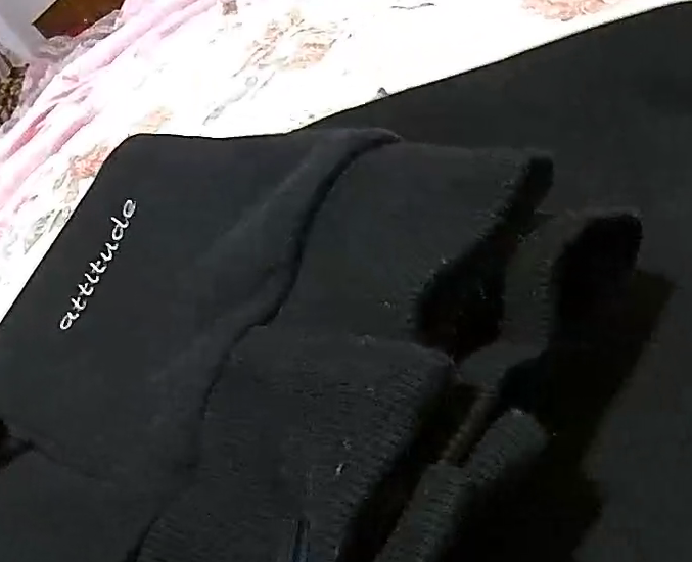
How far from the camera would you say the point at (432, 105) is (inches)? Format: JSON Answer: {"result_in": 9.5}
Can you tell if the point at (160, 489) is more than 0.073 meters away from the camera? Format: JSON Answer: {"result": true}
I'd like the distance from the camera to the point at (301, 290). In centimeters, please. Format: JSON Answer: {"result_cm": 15.2}
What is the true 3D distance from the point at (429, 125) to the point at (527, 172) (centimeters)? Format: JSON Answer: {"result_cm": 10.7}
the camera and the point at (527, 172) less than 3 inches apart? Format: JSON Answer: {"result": false}
